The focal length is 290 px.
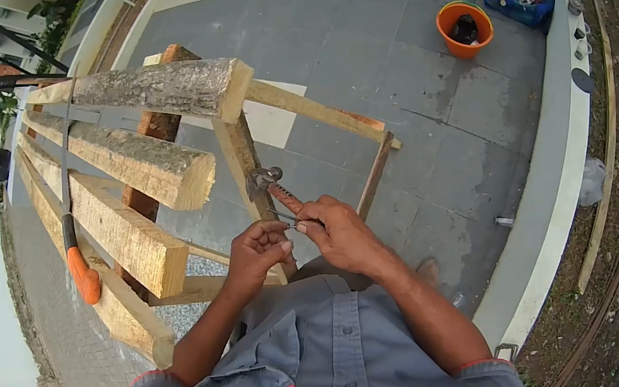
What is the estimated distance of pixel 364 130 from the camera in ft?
2.995

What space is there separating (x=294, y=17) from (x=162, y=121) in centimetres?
168.0

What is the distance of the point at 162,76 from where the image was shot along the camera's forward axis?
25.3 cm

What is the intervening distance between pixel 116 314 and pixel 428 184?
132.3 cm

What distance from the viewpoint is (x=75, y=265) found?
0.930 feet

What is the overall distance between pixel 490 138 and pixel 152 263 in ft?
4.673

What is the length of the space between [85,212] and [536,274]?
117.3 centimetres

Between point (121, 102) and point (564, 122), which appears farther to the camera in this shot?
point (564, 122)

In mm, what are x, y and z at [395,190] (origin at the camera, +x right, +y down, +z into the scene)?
(418, -21, 1359)

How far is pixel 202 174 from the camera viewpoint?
0.242 meters

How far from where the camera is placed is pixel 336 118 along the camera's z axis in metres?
0.745

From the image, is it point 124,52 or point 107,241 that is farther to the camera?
point 124,52

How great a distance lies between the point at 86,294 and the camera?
25.9cm

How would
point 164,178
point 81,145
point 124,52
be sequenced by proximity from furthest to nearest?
point 124,52 > point 81,145 > point 164,178

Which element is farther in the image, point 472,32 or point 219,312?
point 472,32

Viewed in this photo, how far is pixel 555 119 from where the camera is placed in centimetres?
101.7

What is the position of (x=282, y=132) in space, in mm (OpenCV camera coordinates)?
(-149, -340, 1566)

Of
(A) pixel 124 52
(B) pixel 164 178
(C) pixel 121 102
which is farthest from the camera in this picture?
(A) pixel 124 52

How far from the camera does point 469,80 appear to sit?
4.018 ft

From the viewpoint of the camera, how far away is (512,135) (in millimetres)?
1133

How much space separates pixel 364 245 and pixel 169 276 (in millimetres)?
235

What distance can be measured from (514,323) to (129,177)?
1079 mm

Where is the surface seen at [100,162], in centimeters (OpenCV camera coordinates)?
(-26.7, -5.0, 29.5)
